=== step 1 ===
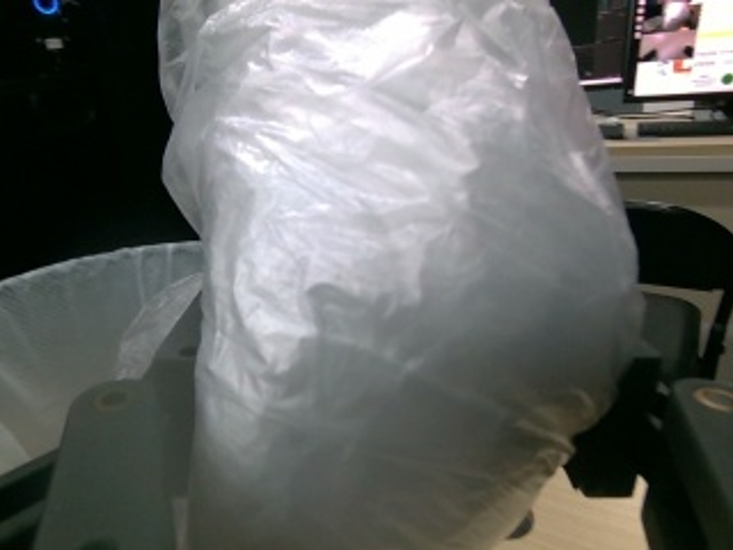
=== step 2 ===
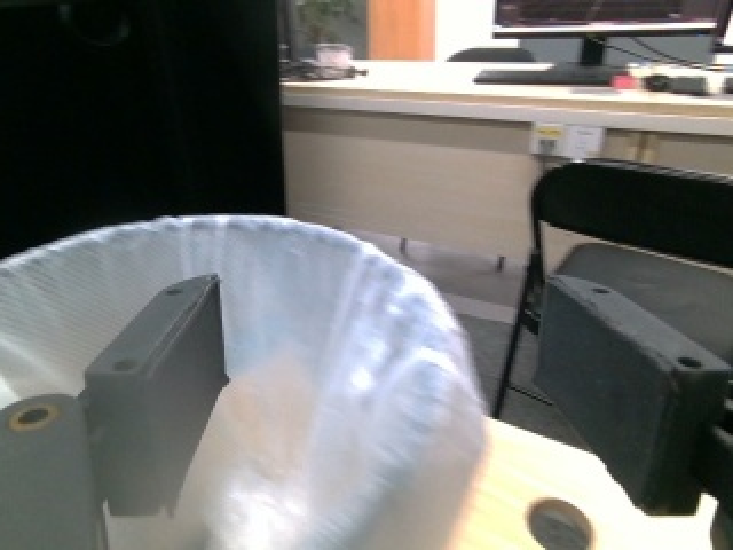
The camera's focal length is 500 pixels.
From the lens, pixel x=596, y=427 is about 3.4 in away.
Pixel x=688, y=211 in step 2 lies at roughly 31.4 in from the camera.
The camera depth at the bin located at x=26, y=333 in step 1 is 11.8 in.
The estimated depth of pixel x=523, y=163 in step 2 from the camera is 58.2 in.
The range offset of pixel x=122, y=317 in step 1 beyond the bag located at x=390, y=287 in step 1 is 10.6 in.
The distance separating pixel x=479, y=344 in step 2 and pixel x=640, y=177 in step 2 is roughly 37.8 in.
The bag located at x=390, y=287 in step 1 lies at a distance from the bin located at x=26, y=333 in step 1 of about 12.7 in.
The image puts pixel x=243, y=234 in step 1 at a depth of 2.6 in.
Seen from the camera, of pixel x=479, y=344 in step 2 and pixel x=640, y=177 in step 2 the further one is pixel x=479, y=344 in step 2.
